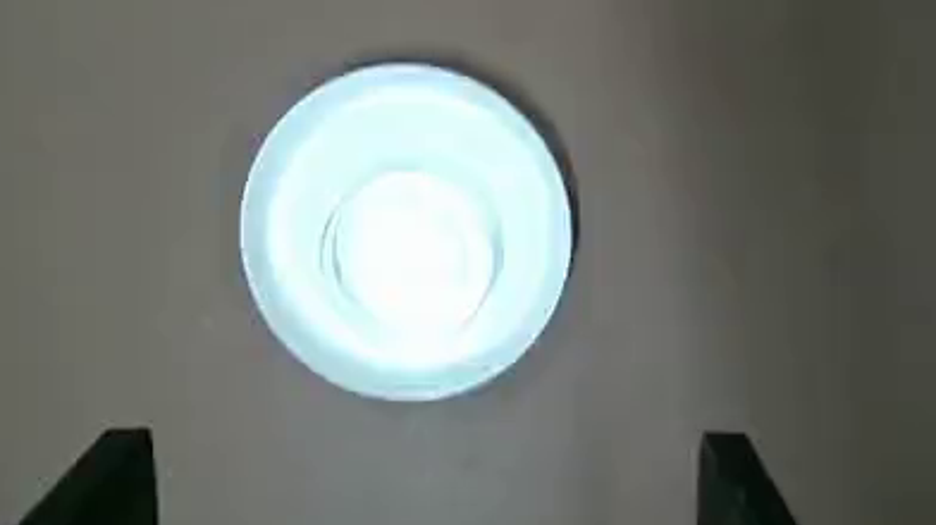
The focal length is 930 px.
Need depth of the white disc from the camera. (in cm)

The depth is 52.5cm.

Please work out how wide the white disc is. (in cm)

Around 18.6cm across.

